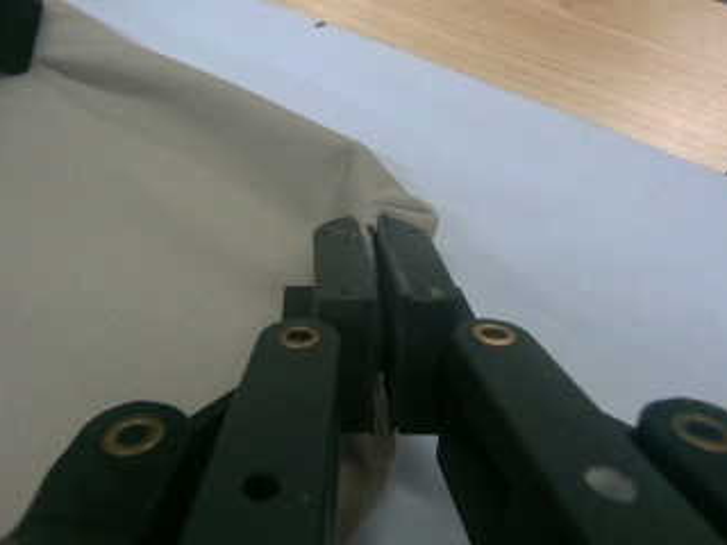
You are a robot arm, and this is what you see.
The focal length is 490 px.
Find the depth of pixel <671, 457>.
0.057 m
Which is closer: pixel <662, 26>, pixel <480, 260>?
Pixel <480, 260>
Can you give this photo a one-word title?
Gripping
distance camera the fabric at <78, 228>
0.111 m
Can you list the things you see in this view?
I see my dark gripper fingers, a beige piece of fabric pinched between them, a pale white sheet, a wood-grain surface and part of a dark object at the top left.
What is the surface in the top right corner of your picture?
It is a light brown surface with a wood grain.
Between pixel <126, 482> and pixel <391, 375>, how much farther out is the latter?
0.032 m
